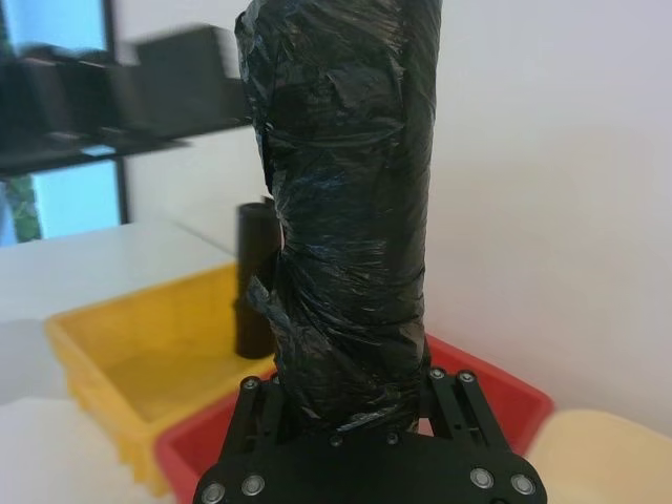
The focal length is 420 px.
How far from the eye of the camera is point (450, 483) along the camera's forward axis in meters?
0.10

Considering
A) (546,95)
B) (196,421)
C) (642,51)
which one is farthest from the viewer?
(546,95)

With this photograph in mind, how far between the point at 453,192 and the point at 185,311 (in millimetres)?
310

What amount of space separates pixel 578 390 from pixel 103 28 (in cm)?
92.5

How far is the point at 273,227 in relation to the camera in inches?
14.99

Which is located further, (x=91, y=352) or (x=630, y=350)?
(x=91, y=352)

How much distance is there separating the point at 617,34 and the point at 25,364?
587 mm

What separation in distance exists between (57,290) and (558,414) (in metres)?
0.57

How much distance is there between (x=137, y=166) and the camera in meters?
0.84

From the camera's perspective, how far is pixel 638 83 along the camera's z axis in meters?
0.30

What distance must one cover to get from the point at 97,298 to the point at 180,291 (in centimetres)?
15.6

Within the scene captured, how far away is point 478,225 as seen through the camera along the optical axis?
15.93 inches

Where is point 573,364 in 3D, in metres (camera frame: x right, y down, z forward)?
(0.218, 0.104, 0.377)

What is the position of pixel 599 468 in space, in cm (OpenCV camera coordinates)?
(19.9, 16.5, 31.1)

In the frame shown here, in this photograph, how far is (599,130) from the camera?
32.4 cm

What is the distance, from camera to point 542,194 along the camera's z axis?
0.36 m

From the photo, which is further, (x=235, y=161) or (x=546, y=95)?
(x=235, y=161)

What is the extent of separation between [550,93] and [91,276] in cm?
58.6

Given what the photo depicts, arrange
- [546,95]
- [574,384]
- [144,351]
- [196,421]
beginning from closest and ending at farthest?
[196,421] < [546,95] < [574,384] < [144,351]

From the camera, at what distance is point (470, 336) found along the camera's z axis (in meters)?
0.44

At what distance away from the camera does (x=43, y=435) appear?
12.92 inches

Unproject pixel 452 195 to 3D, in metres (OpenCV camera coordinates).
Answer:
(0.116, -0.056, 0.416)

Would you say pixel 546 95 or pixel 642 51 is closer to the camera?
pixel 642 51
